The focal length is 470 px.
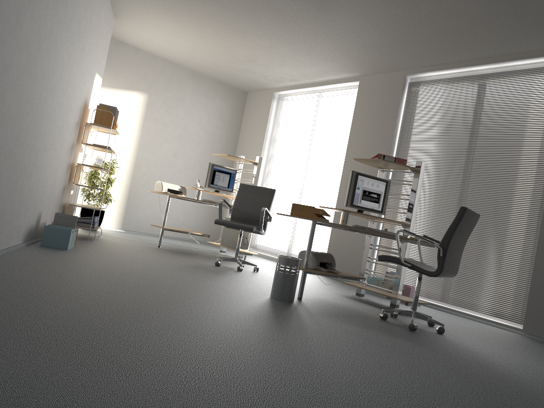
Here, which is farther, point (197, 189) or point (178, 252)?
point (197, 189)

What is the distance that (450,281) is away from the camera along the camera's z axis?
549 cm

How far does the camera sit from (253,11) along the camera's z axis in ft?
17.9

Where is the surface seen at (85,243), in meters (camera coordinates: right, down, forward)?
(-2.10, 0.44, 5.31)

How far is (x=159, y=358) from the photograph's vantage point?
1.96m

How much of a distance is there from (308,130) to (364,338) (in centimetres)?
525

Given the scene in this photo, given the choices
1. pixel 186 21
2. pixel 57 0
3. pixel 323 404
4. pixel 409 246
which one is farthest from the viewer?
pixel 186 21

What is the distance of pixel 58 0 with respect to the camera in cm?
383

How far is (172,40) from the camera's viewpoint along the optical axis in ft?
22.9

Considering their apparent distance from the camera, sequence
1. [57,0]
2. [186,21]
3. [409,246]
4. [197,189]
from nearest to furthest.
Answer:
1. [57,0]
2. [409,246]
3. [186,21]
4. [197,189]

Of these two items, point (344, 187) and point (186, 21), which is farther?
point (344, 187)

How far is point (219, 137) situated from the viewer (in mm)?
8837

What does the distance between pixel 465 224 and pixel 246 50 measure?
4271 mm

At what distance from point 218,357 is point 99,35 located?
493cm

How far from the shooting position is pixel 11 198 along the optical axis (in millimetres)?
3644

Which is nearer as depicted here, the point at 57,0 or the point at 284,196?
the point at 57,0

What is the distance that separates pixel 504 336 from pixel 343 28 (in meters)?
3.69

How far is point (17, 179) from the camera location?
3.71 m

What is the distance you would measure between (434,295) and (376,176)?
1776 mm

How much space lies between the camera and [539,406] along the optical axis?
234cm

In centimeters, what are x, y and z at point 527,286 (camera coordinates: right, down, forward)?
(263, 85, 486)

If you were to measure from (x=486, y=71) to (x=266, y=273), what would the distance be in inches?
142

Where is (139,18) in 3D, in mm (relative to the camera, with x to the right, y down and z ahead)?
(-1785, -2510, 6368)
